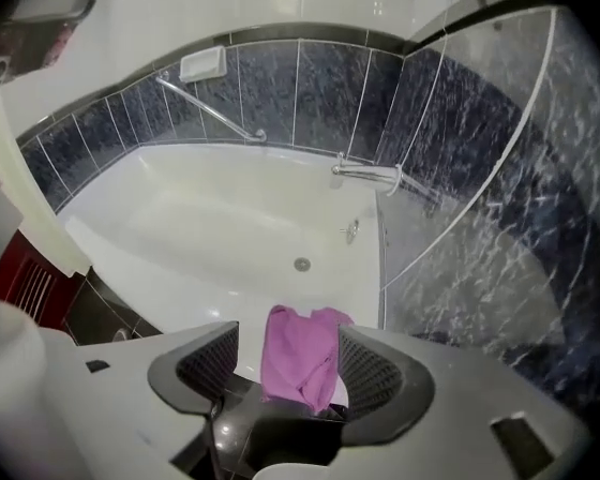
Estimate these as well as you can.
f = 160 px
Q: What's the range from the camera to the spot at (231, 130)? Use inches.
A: about 24.6in
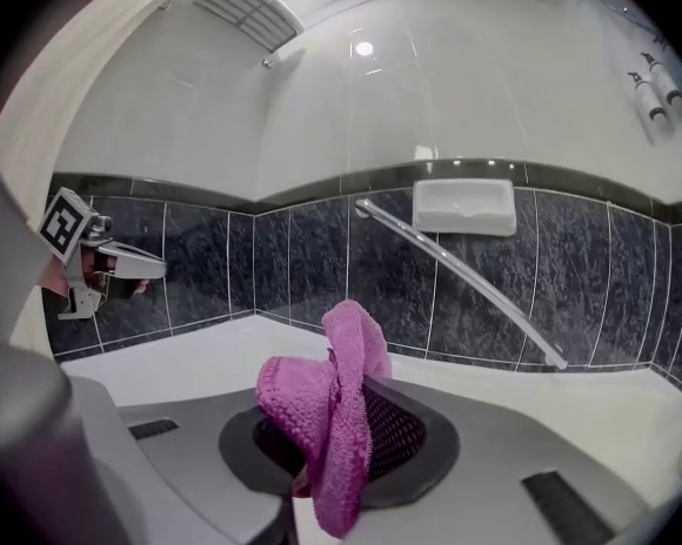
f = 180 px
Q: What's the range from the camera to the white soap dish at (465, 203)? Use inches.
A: about 12.3in
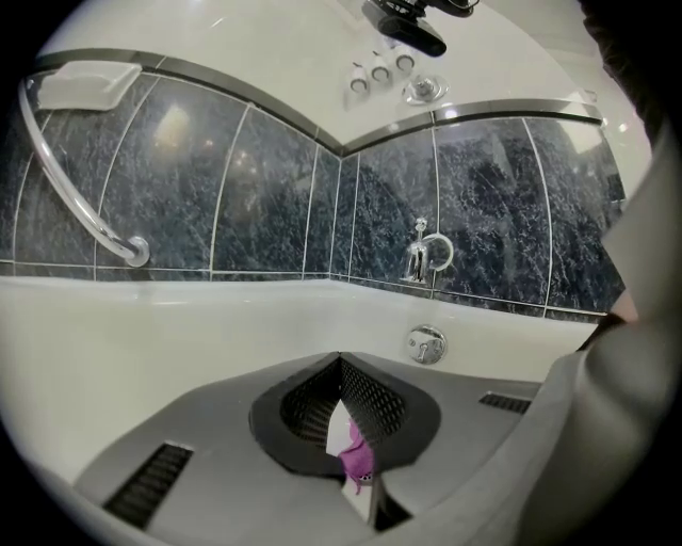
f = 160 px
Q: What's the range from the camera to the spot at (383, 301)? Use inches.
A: about 14.0in
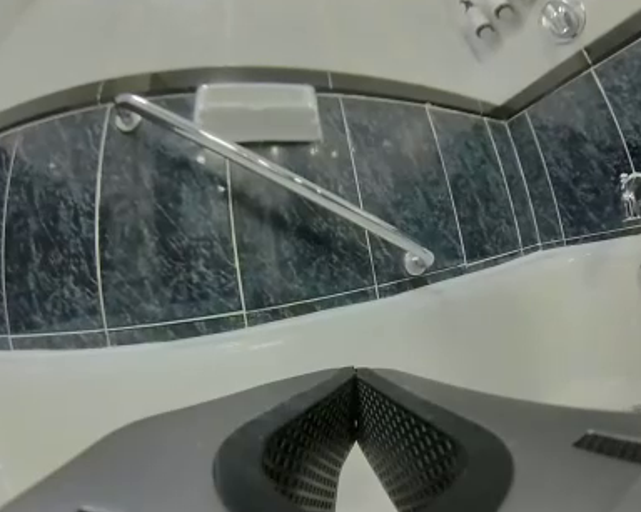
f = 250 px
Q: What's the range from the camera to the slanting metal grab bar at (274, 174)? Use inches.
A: about 13.4in
